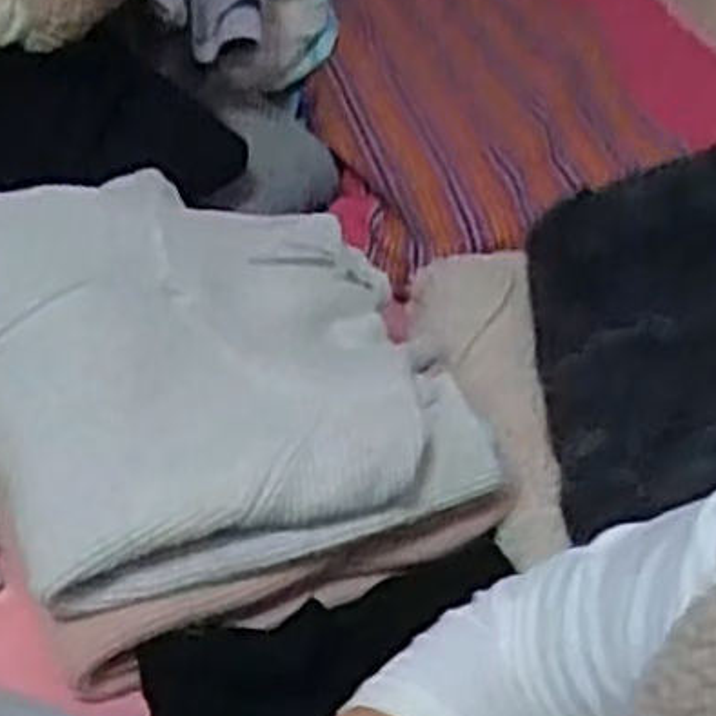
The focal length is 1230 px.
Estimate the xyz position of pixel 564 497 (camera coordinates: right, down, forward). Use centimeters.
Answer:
(12.2, 8.5, 75.5)

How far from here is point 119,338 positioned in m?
0.700

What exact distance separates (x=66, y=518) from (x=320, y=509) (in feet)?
0.454

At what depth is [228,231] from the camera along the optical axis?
0.829m

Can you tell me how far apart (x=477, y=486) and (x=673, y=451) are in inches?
4.96

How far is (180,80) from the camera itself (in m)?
0.968

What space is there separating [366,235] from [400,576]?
354 mm

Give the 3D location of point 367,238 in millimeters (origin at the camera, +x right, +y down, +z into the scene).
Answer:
(5, -91, 999)

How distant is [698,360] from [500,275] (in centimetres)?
18.0

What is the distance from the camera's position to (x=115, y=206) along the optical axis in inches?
32.12

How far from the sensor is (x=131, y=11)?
892 millimetres

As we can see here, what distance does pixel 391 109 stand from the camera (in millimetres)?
1139

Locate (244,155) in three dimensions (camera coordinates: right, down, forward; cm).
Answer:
(-9.0, -15.5, 98.2)

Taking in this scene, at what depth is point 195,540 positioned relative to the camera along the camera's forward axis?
0.647 meters

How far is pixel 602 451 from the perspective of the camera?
75.8cm

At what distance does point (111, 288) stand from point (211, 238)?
9.5cm

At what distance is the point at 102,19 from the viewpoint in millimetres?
879
